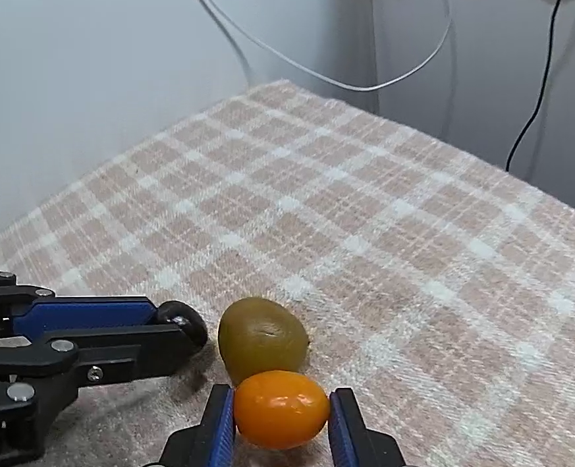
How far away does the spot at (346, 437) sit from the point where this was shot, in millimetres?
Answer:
90 millimetres
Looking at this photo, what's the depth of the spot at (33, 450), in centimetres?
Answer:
7.1 centimetres
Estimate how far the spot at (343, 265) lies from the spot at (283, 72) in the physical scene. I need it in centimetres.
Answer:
28.5 centimetres
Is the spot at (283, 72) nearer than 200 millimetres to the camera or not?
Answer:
No
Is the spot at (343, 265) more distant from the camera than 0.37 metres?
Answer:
No
